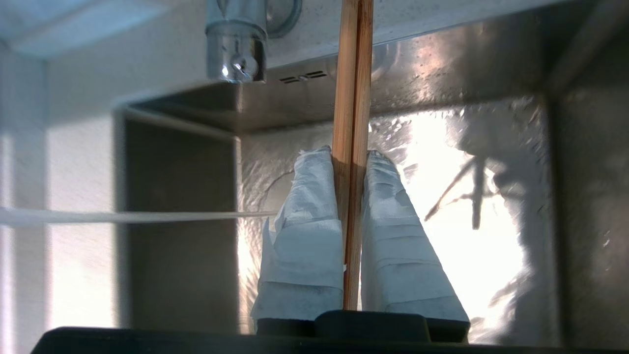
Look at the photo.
what depth is the point at [510, 294] at
[centimetres] Leave out the unit. Answer: 39.6
Please compute the straight-line distance between the point at [91, 273] and the point at [510, 294]. [centimetres] Leave out the unit. Answer: 54.3
Need depth of the point at [83, 114] from the camera. [centimetres] Leave out the unit. Answer: 45.2
What's the distance from my viewpoint to the point at [91, 273] in centimetres? Leave out the unit. Answer: 41.3
which is nearer, the point at [550, 223] or the point at [166, 325] Answer: point at [550, 223]
Range to the point at [58, 160] in centimetres? Leave out the unit. Answer: 47.6
What depth does the camera see the point at [514, 108] at in centimetres? Leave out the unit. Answer: 39.3
distance from the point at [83, 114] to the point at [166, 325] in centimetres? Leave out the unit. Answer: 32.5
